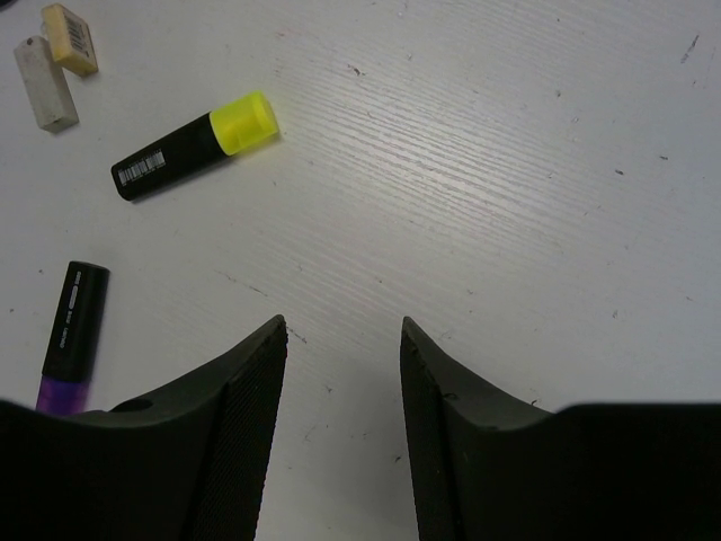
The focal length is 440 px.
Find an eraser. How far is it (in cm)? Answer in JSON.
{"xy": [43, 78], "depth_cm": 26.8}
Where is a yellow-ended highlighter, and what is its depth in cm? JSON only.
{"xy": [233, 129], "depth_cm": 24.3}
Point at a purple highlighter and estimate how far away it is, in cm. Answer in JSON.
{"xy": [79, 316], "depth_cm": 26.8}
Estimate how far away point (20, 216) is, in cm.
28.7
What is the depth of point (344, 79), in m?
0.248
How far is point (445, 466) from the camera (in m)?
0.067
